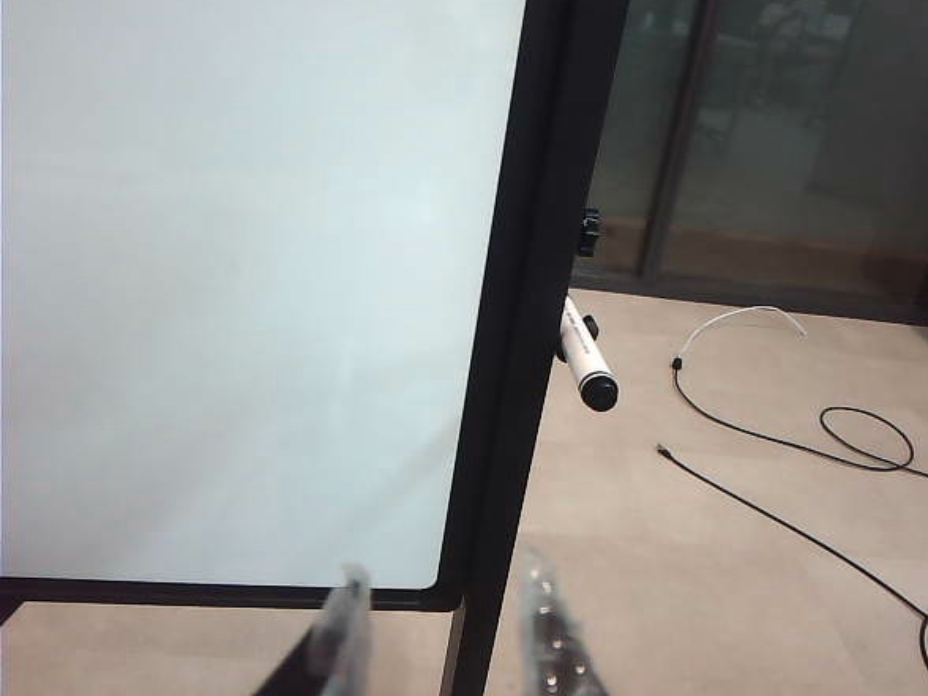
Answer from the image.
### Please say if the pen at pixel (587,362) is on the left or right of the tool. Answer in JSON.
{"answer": "right"}

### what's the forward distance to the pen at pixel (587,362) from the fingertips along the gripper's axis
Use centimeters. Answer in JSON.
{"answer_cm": 17.8}

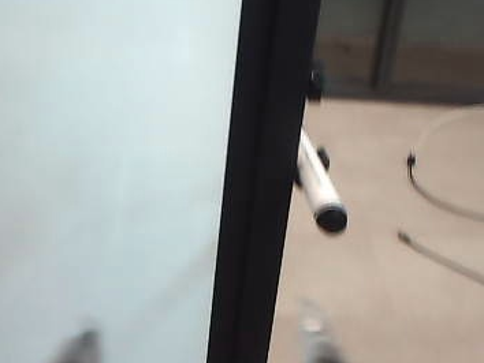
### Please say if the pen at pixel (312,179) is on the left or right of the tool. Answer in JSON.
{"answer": "right"}

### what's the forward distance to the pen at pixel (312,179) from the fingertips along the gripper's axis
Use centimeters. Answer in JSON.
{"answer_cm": 18.4}

